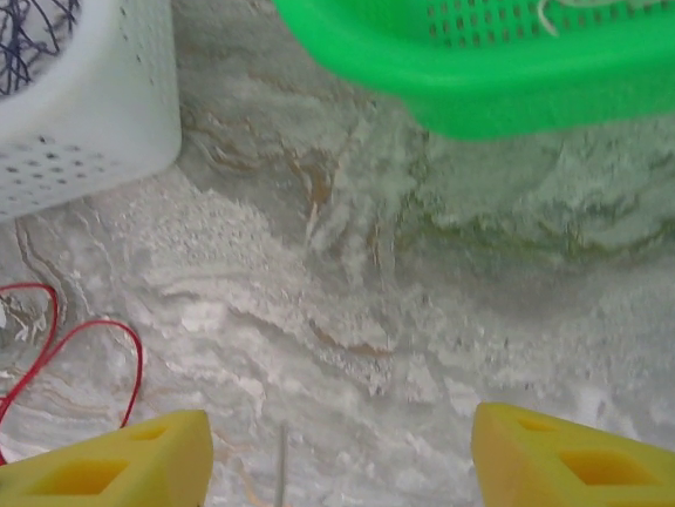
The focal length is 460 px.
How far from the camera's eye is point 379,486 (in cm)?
18.1

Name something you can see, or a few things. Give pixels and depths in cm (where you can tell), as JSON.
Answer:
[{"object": "white basket", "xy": [88, 114]}, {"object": "thin pale cable", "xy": [281, 480]}, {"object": "dark cable", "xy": [13, 20]}, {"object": "marble", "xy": [66, 337], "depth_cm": 23.0}]

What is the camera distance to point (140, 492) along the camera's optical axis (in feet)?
0.209

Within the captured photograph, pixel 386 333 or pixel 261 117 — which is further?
pixel 261 117

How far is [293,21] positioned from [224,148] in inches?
4.83

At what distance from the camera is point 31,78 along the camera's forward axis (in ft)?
0.938

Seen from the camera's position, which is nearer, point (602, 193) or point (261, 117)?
point (602, 193)

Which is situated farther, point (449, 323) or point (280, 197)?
point (280, 197)

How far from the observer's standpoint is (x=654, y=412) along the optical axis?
165mm

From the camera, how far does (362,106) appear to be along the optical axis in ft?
0.753

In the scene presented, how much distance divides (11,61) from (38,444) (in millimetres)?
239

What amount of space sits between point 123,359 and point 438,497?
0.522 feet

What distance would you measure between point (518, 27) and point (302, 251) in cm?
14.7

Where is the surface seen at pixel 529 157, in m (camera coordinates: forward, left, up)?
(0.202, -0.085, 0.042)

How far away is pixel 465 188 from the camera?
0.205 metres

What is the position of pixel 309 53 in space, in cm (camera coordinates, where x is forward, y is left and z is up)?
(13.2, 0.8, 5.8)

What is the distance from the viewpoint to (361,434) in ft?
0.618

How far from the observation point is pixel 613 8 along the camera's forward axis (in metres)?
0.204
